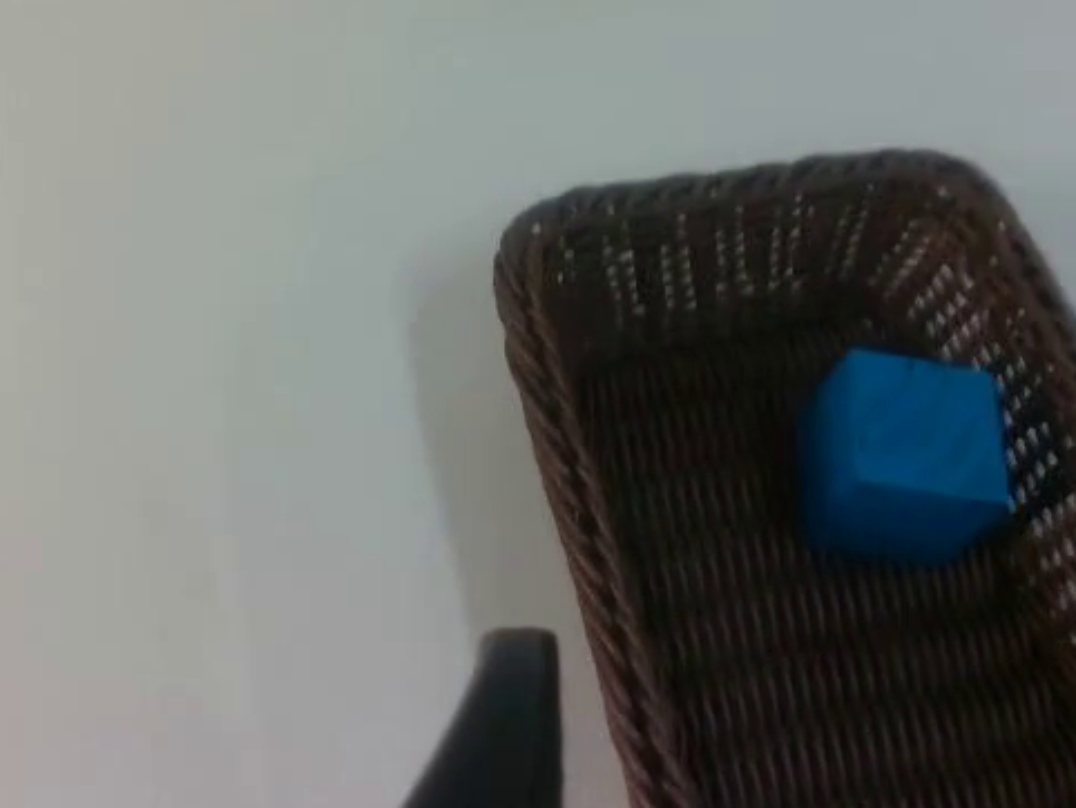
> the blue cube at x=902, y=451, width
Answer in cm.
7.0
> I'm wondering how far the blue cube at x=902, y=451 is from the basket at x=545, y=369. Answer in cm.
11.5
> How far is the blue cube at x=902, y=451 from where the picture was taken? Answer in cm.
43.2
